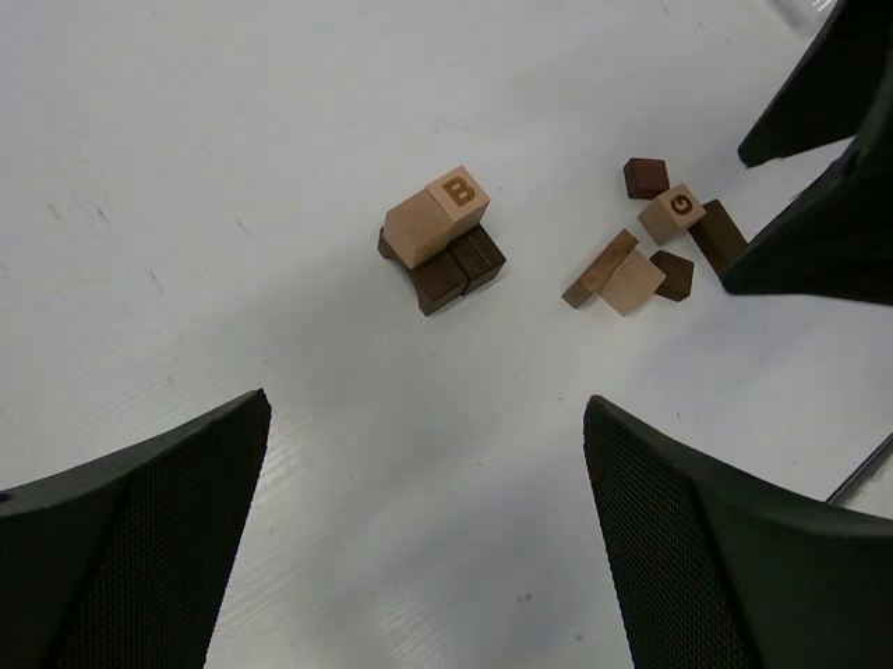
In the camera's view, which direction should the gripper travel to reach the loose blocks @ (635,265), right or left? right
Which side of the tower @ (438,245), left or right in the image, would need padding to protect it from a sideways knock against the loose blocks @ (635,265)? right
